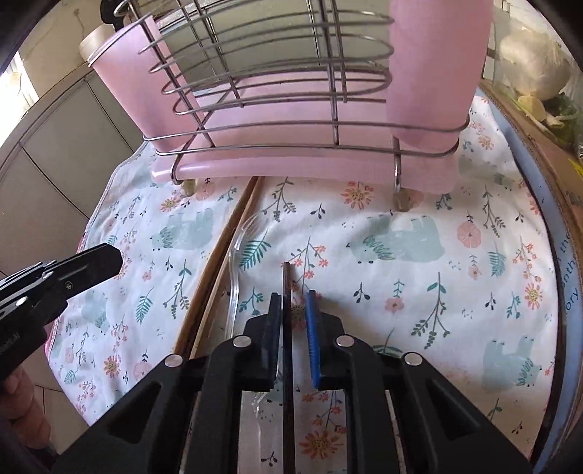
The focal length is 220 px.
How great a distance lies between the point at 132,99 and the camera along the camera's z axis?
11.9 cm

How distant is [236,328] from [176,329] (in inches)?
1.89

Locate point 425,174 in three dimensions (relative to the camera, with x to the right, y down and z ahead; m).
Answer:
(0.084, -0.042, 0.119)

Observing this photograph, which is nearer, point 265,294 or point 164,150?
point 265,294

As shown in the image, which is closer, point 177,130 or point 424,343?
point 424,343

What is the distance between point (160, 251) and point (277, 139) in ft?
0.432

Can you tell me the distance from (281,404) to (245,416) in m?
0.024

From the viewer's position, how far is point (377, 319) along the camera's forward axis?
11.5 centimetres

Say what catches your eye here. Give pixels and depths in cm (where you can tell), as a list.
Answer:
- dark chopstick (287, 291): 13.0 cm
- clear plastic spoon (235, 263)

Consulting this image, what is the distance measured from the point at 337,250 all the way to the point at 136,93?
0.194m

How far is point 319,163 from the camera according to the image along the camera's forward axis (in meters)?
0.137

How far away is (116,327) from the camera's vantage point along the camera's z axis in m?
0.139

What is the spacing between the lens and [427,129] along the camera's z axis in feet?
0.325

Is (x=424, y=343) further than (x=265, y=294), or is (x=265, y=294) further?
(x=265, y=294)

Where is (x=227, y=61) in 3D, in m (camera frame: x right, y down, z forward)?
(-0.276, -0.760, 0.697)

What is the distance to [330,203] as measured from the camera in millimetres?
155

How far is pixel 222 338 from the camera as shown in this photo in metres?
0.125

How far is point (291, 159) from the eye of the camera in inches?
5.52
